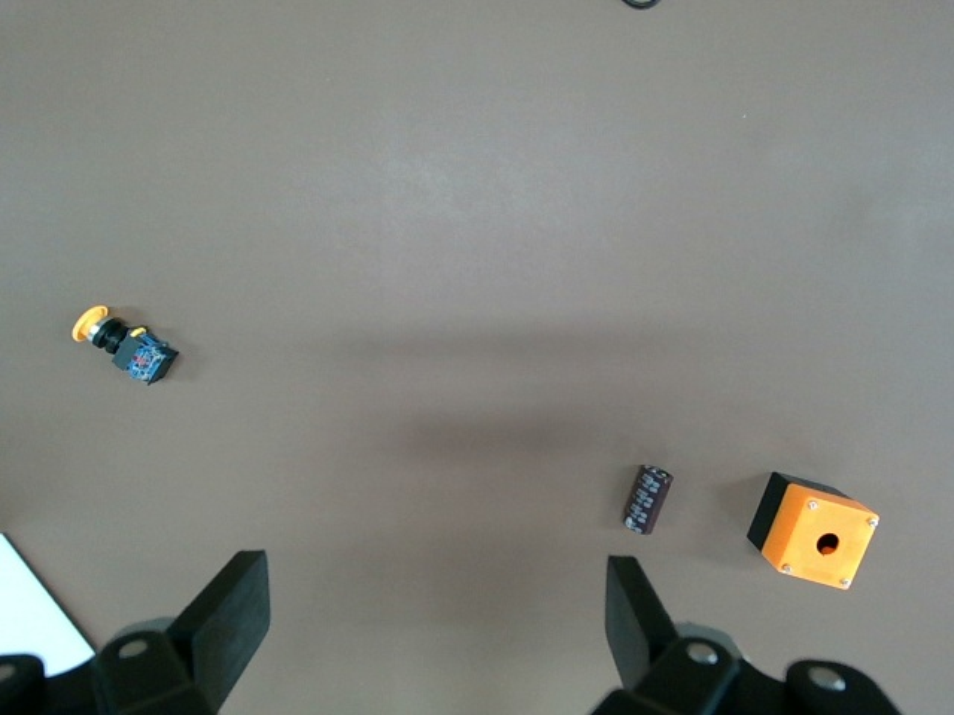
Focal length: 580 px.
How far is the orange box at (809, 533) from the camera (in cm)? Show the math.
Actual size ≈ 8.7 cm
Opposite edges: (791, 576), (828, 489)
Apparent size = √((828 − 791)² + (576 − 489)²) = 95 px
Depth = focal length × actual size ÷ apparent size = 580 × 8.7 ÷ 95 = 53.1 cm
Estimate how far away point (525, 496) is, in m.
0.577
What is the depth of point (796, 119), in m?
0.512
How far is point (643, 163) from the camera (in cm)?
51.9
